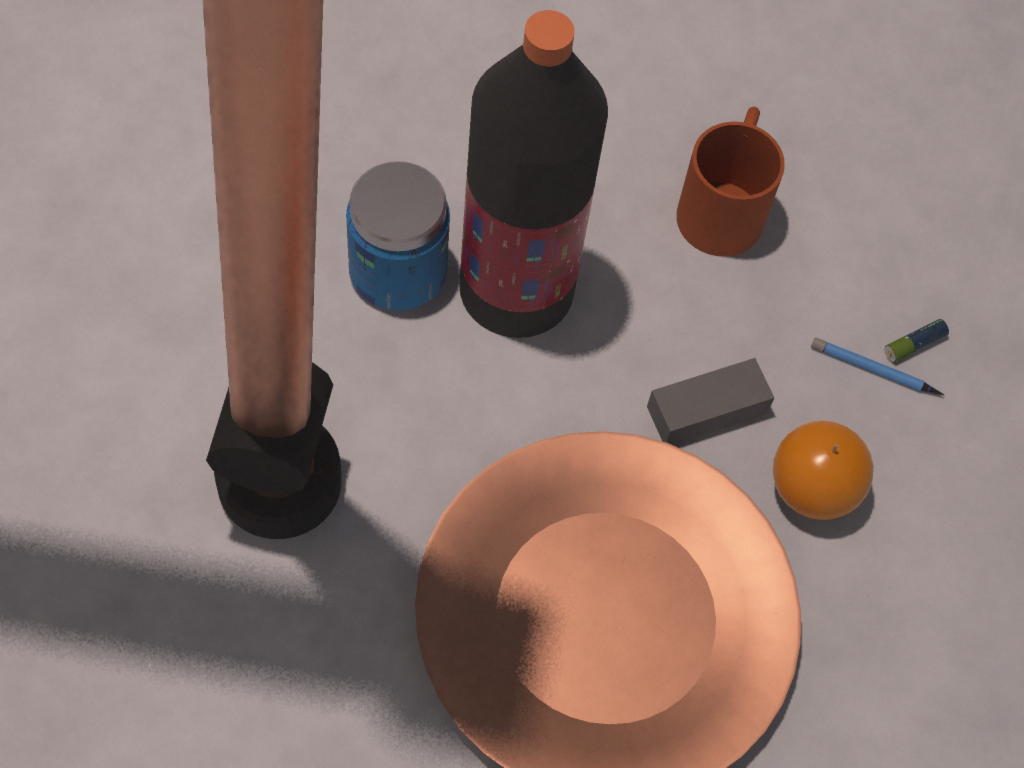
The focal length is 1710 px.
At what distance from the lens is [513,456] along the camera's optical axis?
1216 millimetres

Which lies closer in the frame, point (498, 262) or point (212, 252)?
point (498, 262)

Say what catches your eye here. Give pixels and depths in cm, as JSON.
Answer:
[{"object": "jar", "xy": [398, 235], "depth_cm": 120.0}, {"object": "battery", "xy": [916, 340], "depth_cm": 128.7}]

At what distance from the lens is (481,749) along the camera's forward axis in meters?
1.121

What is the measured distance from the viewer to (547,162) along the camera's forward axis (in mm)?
1074

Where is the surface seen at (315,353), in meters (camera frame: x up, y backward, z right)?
(0.023, -1.267, -0.146)

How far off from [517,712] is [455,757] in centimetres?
5.1

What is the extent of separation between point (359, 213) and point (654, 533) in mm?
308

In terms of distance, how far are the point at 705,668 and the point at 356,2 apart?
24.52 inches

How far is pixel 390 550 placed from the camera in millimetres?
1201

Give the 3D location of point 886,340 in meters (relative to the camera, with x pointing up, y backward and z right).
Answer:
(0.033, -1.301, 0.285)

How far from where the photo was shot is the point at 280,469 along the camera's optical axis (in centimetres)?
109.9

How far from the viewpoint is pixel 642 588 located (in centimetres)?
119.6

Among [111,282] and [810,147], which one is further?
[810,147]

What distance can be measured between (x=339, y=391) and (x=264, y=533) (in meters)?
0.127

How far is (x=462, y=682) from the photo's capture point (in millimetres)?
1146

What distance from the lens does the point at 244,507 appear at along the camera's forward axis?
3.843ft
